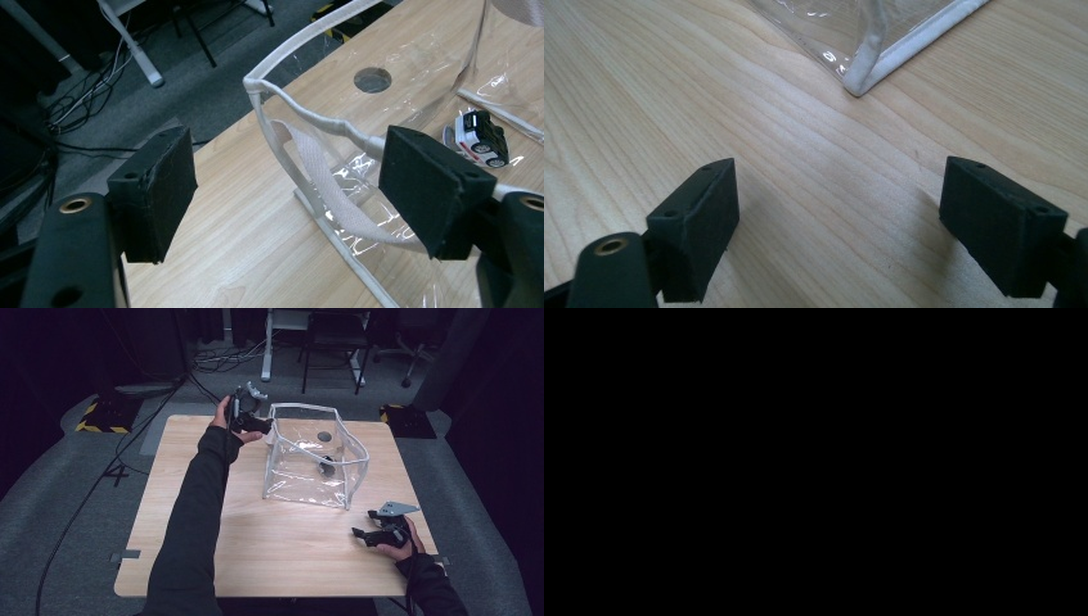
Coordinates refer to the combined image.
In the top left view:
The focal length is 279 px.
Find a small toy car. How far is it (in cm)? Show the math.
Pixel: (482, 137)
Edge pixels: (454, 122), (506, 152)
Size in the image = √((506 − 454)² + (152 − 122)²) = 60 px
Actual size ≈ 5.7 cm
Depth = focal length × actual size ÷ size in the image = 279 × 5.7 ÷ 60 = 26.5 cm
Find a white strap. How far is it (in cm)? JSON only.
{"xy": [334, 192], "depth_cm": 18.1}
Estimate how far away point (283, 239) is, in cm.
29.7
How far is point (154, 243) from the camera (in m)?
0.076
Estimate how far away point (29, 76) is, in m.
1.561
